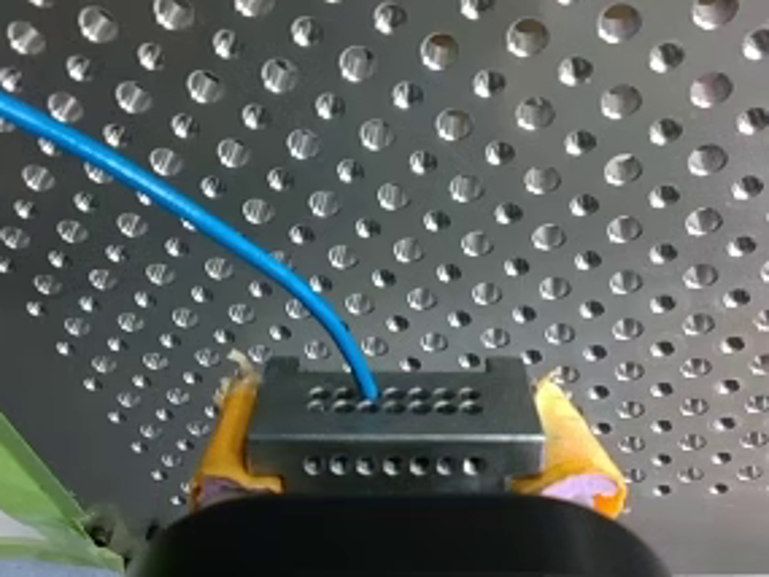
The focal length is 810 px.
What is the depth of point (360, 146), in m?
0.214
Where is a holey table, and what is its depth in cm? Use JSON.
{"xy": [681, 227], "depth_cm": 22.0}
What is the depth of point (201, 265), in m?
0.252
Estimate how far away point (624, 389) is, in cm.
27.1
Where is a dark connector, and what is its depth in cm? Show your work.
Pixel: (400, 413)
Opposite edges: (249, 424), (538, 424)
Span in pixels = 538 − 249 = 289 px
Physical span ≈ 4.1 cm
Depth = focal length × physical span ÷ span in pixels = 810 × 4.1 ÷ 289 = 11.5 cm
